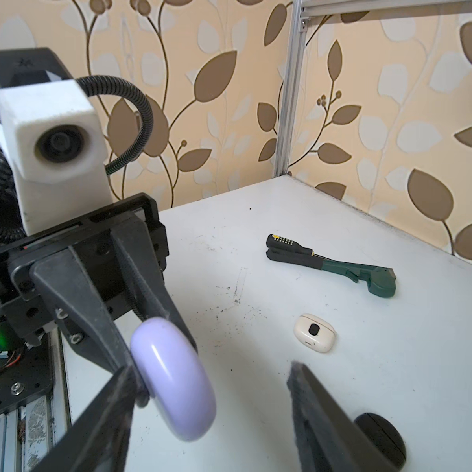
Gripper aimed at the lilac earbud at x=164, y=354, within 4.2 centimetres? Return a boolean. True
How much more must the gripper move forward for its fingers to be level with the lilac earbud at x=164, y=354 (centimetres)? 1.1 centimetres along the approach axis.
